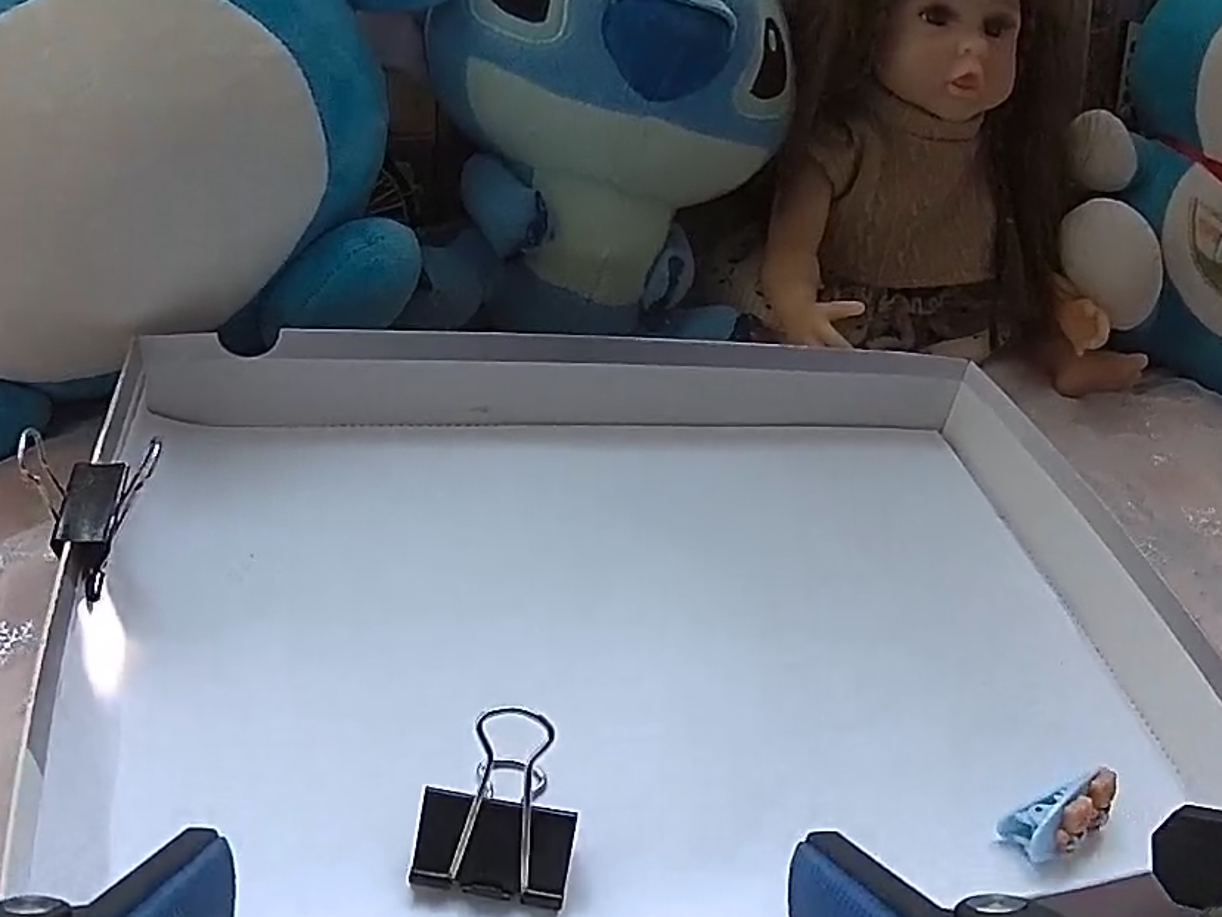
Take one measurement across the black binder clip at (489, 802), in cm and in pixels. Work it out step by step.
True size ~ 3.2 cm
Edges: (425, 791), (576, 817)
Size in pixels = sqrt((576 - 425)**2 + (817 - 791)**2) = 153 px
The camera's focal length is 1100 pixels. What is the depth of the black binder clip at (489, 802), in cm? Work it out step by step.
Distance from the camera = focal length * true size / size in pixels = 1100 * 3.2 / 153 = 23.0 cm
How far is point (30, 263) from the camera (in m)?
0.305
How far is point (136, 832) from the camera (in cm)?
22.4
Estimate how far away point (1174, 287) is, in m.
0.450
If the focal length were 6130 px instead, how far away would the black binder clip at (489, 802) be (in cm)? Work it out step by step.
Distance from the camera = focal length * true size / size in pixels = 6130 * 3.2 / 153 = 128.2 cm
